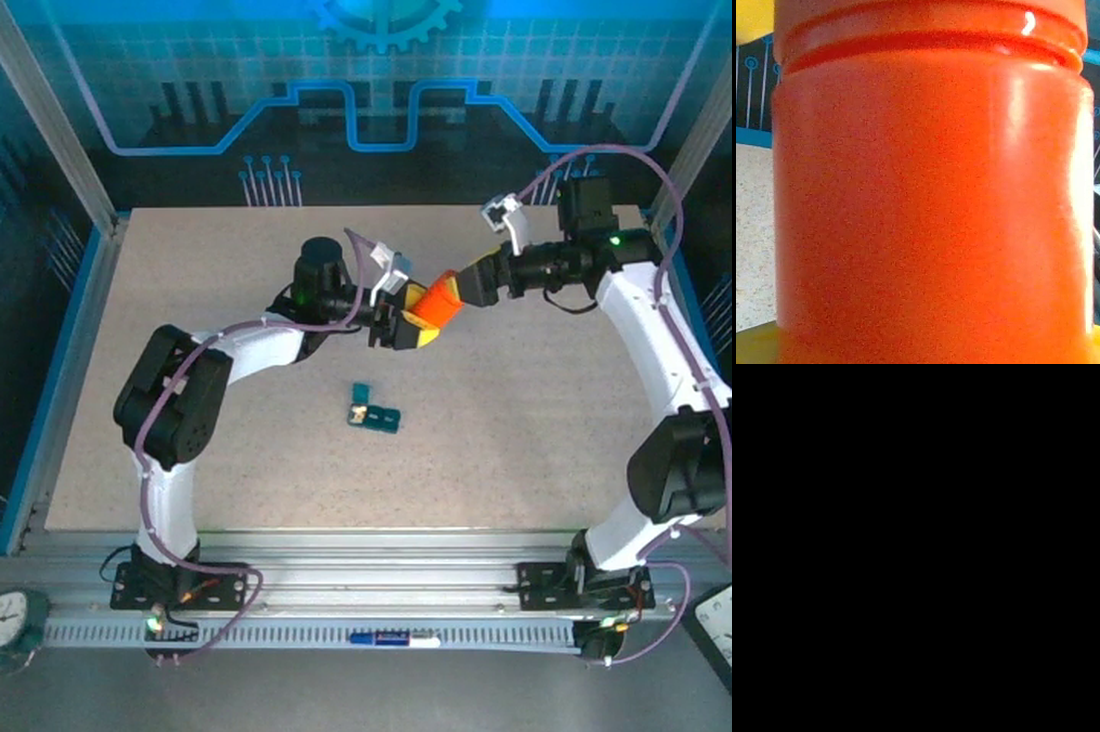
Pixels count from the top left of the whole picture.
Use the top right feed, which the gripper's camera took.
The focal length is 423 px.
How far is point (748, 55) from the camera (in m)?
0.56
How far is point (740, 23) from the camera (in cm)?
9.3
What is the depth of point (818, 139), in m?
0.05
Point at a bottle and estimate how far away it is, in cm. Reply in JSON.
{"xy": [930, 199], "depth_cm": 5.0}
